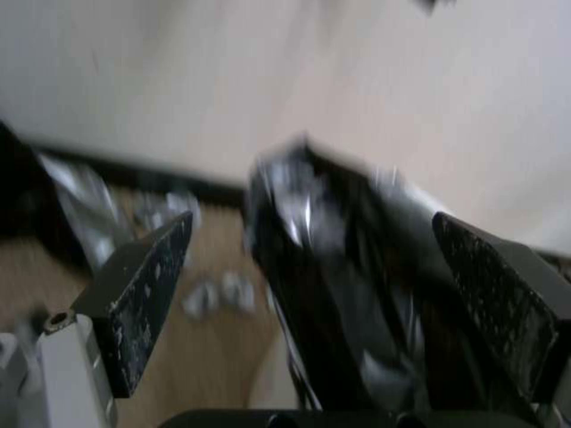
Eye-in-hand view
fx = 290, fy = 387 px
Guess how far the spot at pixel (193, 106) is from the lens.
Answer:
Its depth is about 42.8 cm.
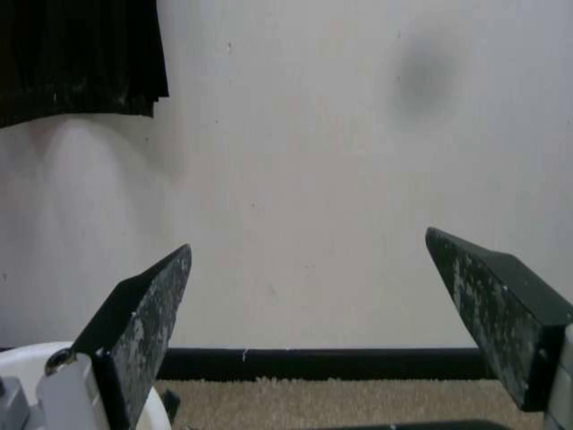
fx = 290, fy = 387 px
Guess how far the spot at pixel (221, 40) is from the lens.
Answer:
Its depth is about 40.7 cm.
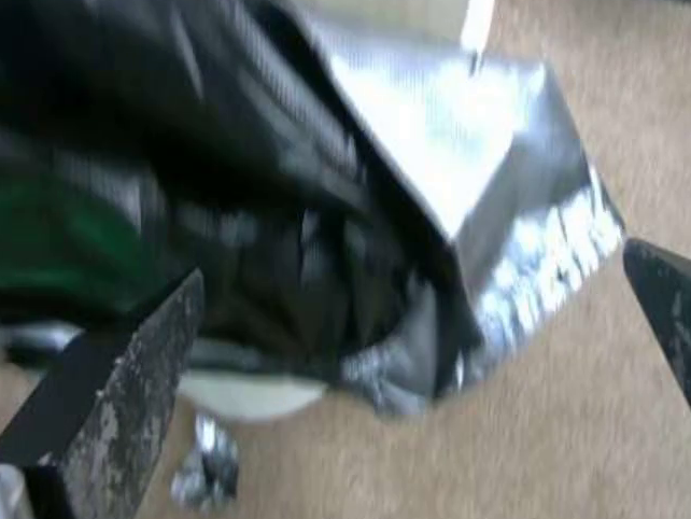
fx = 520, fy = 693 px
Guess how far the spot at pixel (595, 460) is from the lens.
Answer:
Its depth is about 42.0 cm.
